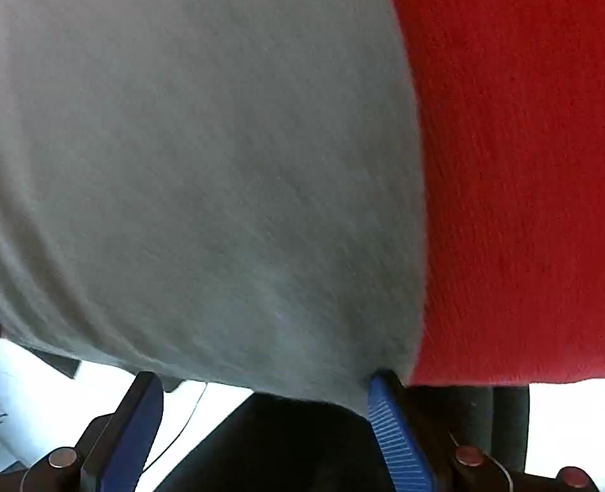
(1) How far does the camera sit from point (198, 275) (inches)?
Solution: 5
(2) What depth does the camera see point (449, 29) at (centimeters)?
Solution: 7
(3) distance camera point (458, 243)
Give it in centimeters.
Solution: 9
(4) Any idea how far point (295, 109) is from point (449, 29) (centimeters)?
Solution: 4
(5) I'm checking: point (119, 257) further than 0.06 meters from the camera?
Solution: yep
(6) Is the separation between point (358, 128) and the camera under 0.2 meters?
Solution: yep
